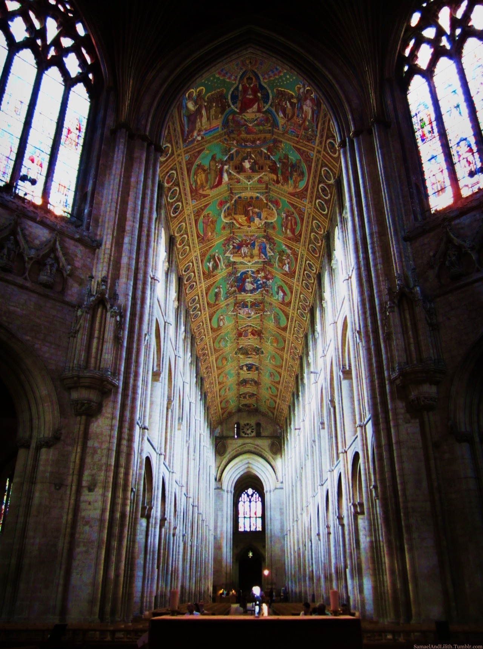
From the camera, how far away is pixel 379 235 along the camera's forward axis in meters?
14.0

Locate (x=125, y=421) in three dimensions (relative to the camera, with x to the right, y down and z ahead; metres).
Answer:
(-2.70, 2.27, 12.50)

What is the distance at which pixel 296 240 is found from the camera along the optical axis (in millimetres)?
24734

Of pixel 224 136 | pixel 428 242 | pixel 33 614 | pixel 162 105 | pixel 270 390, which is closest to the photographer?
pixel 33 614

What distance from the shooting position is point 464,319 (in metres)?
12.1

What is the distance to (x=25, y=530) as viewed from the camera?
10695mm

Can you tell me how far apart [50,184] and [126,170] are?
96.3 inches

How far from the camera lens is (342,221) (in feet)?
63.6

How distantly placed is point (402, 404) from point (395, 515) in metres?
2.39

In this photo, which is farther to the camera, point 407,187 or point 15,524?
point 407,187

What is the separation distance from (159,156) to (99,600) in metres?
12.1

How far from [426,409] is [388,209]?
213 inches

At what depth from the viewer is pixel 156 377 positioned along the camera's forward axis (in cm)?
1922

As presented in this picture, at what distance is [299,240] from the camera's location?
2461 cm

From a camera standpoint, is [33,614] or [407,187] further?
[407,187]

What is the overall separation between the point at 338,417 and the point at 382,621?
360 inches

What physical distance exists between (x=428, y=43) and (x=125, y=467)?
14177 millimetres

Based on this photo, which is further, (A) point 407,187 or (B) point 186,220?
(B) point 186,220

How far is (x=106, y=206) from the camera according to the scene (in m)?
14.4

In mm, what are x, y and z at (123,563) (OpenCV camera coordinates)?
(-2533, 5160, 11539)

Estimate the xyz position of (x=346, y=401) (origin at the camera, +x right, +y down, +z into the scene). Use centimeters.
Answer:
(382, 280, 1955)

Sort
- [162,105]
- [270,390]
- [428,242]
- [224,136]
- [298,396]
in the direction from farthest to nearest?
[270,390] → [298,396] → [224,136] → [162,105] → [428,242]

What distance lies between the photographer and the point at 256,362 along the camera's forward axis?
37906 mm
